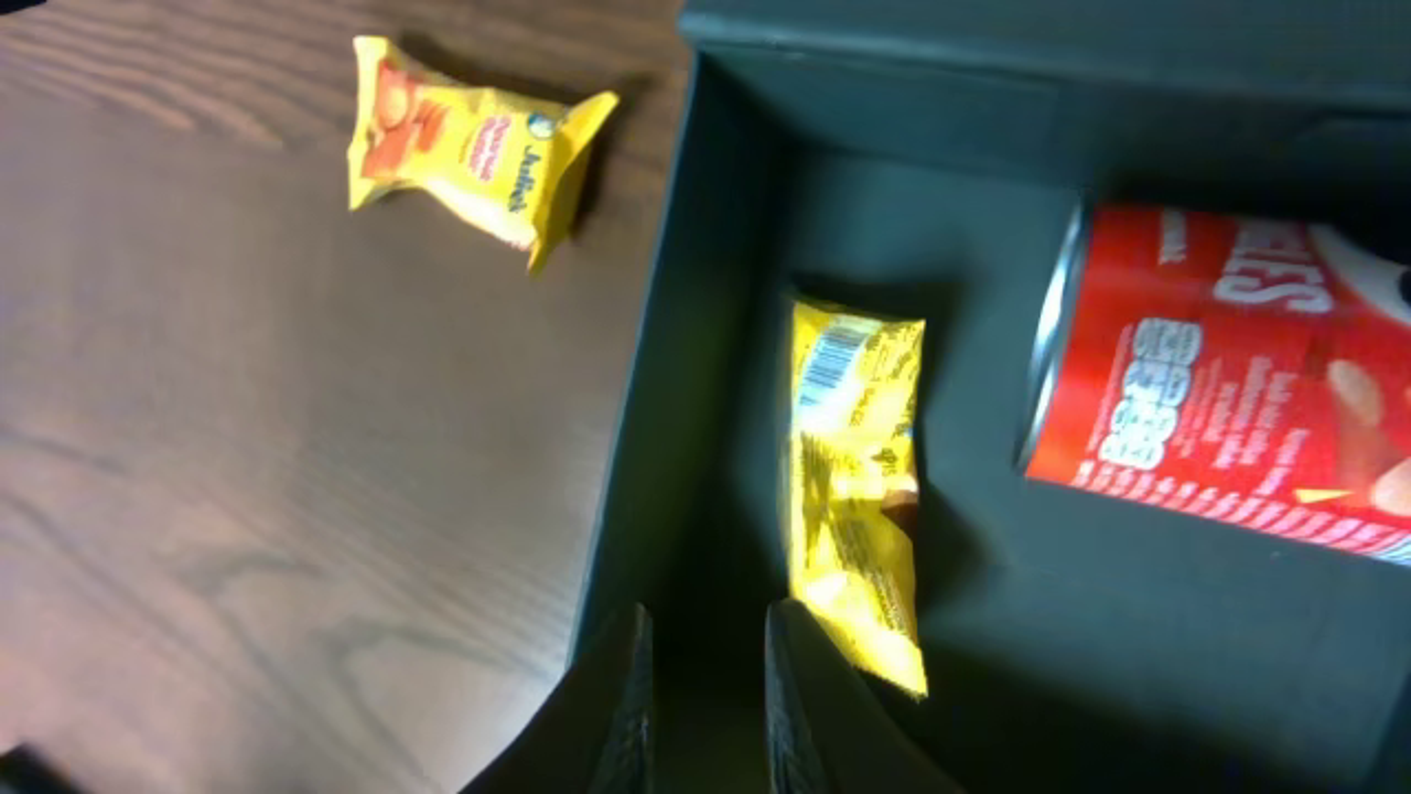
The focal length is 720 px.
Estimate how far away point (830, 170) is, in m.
0.220
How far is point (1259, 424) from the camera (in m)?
0.128
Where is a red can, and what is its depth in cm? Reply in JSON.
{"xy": [1235, 365], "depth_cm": 12.9}
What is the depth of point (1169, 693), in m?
0.197
